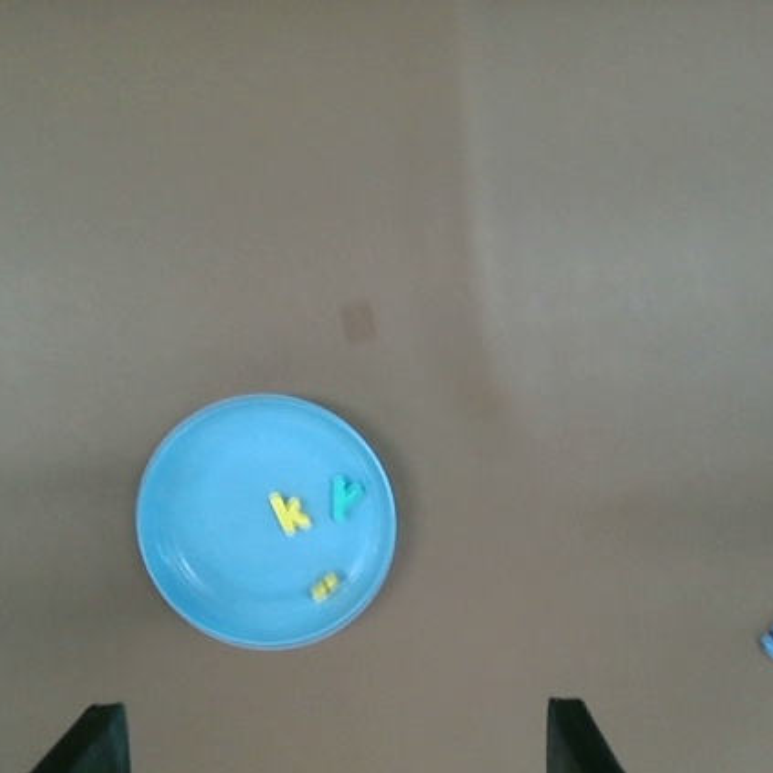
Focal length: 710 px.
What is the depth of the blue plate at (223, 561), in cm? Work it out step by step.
True span ≈ 19.8 cm
Edge pixels: (137, 521), (395, 521)
Span in the image = 395 − 137 = 258 px
Depth = focal length × true span / span in the image = 710 × 19.8 / 258 = 54.5 cm
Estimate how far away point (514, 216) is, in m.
0.542
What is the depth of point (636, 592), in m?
0.584
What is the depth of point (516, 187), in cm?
54.0
